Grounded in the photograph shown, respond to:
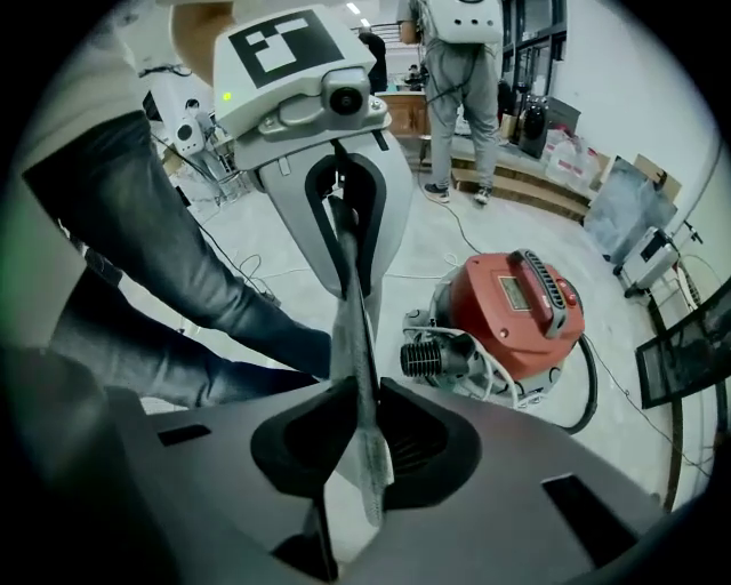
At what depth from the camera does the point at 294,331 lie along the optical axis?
1.381 ft

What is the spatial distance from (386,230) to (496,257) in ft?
0.844

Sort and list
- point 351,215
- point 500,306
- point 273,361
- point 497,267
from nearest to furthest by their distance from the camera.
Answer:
point 351,215, point 500,306, point 497,267, point 273,361

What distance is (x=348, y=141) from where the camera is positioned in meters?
0.088

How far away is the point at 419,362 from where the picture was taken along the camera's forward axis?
22.5cm

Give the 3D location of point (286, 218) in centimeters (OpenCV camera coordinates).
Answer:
(-5.1, -4.6, 9.5)

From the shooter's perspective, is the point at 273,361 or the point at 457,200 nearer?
the point at 273,361

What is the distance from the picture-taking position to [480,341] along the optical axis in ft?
0.688

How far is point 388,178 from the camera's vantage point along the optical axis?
0.099 metres

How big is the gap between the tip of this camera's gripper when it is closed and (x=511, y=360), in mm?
215

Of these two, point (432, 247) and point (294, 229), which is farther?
point (432, 247)

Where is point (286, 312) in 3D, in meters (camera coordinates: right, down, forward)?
(-0.409, 0.092, 0.790)

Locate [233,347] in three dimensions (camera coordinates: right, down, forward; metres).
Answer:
(-0.697, 0.278, 0.724)

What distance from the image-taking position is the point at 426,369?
22.3 centimetres

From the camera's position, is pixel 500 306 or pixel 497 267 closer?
pixel 500 306

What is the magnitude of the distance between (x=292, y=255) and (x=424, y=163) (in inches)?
61.49

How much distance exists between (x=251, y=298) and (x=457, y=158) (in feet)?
6.330

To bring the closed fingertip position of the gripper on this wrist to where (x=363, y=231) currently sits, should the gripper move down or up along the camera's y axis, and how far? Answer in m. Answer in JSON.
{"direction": "up", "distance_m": 0.097}

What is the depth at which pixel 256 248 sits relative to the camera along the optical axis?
109.9cm

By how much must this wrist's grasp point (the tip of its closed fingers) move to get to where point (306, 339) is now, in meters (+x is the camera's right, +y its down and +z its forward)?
(-0.170, 0.077, 0.352)

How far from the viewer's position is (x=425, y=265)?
84.0 centimetres

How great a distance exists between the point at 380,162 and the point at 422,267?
78.4cm

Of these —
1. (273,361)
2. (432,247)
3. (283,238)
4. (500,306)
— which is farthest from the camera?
(283,238)

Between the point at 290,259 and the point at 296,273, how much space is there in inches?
5.36

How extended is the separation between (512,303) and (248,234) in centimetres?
166.7

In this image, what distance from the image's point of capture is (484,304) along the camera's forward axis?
209mm

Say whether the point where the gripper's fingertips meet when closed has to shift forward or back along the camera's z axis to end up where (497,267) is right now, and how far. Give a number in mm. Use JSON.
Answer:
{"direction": "forward", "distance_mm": 136}
